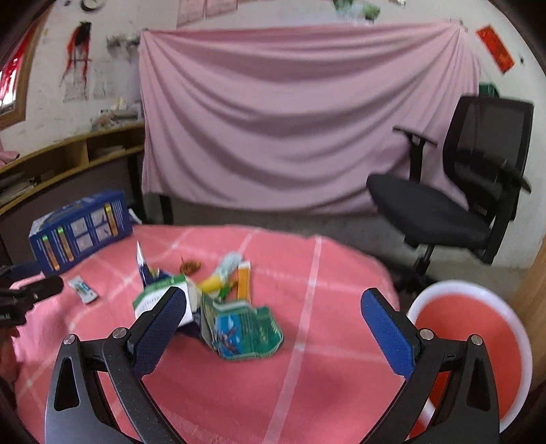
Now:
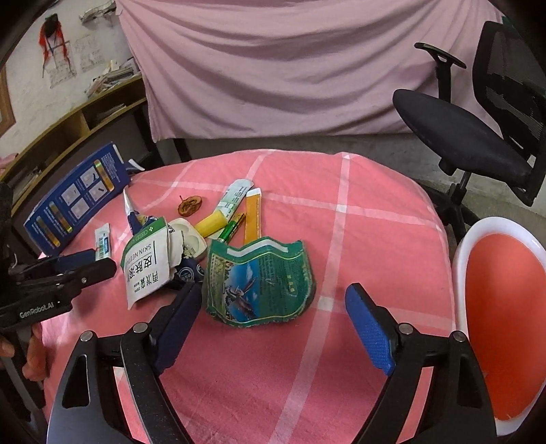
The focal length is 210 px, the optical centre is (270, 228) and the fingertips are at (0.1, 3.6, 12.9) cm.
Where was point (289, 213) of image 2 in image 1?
[271, 284]
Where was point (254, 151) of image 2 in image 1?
[244, 228]
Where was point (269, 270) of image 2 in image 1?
[248, 322]
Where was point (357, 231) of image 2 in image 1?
[323, 299]
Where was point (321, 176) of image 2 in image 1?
[298, 256]
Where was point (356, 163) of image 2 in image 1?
[326, 247]
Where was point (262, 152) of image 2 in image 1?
[251, 231]
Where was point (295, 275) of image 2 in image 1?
[265, 329]
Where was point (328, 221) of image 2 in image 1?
[301, 291]
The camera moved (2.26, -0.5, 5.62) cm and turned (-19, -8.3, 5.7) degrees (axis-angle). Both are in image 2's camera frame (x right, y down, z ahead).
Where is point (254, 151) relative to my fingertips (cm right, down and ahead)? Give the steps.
Match in image 1: (244, 228)
Lens distortion: small
Corrected for the turn = (244, 228) rotated by (19, 8.3, -5.7) degrees = (271, 157)
Disparity in x = 271 - 254 = 17 px
Pixels from centre = 271 - 270 = 1 px
Depth = (focal length * move right - pixels from centre * move ahead) / disparity = (210 * 2.26 - 1 * 5.62) / 17 = (474.6 - 5.62) / 17 = 468.98 / 17 = 27.6 cm
Right of the camera ~ -2.2 cm
Down from the camera ~ -10.6 cm
From the fingertips = (right, down, depth) - fingertips = (-2.2, -10.6, 27.6) - (0.1, 3.6, 12.9) = (-2.3, -14.2, 14.7) cm
Would closing now pinch that exact spot? no
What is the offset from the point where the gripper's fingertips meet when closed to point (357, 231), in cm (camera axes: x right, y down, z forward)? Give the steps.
Match in image 1: (323, 299)
Lens distortion: too large to triangulate
Depth by eye ~ 16.4 cm
Right of the camera ~ 7.1 cm
Down from the camera ~ 0.3 cm
From the fingertips = (right, down, depth) - fingertips = (7.1, 0.3, 16.4) - (0.1, 3.6, 12.9) = (7.0, -3.3, 3.5) cm
Would closing now pinch that exact spot? no
